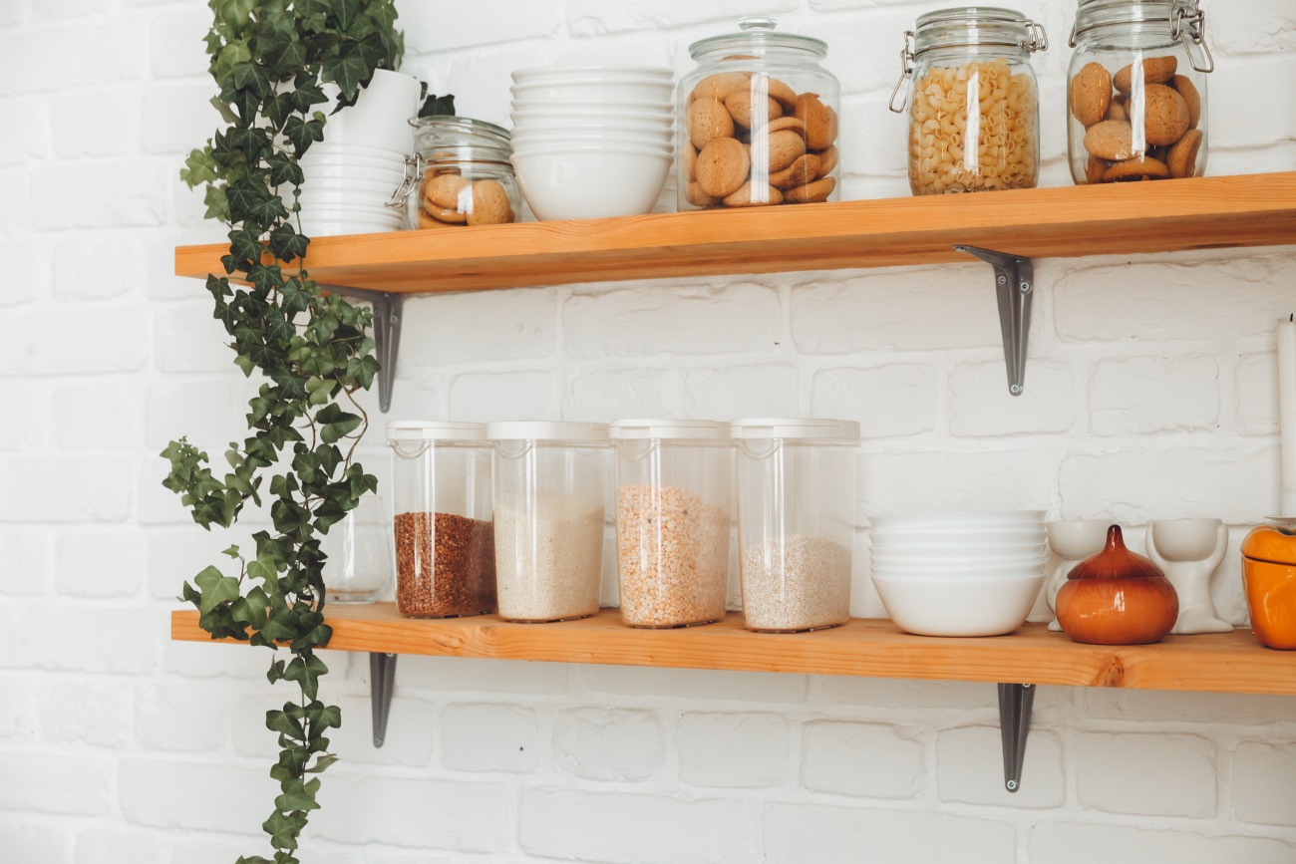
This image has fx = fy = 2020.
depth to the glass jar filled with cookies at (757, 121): 1.81 metres
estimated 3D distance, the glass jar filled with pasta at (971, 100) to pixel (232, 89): 0.71 metres
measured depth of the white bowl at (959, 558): 1.73 metres
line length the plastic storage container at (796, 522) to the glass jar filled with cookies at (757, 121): 0.36 metres
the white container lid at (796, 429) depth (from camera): 1.81 metres
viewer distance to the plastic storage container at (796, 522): 1.81 metres
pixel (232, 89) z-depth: 1.95 metres
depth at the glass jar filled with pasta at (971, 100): 1.75 metres
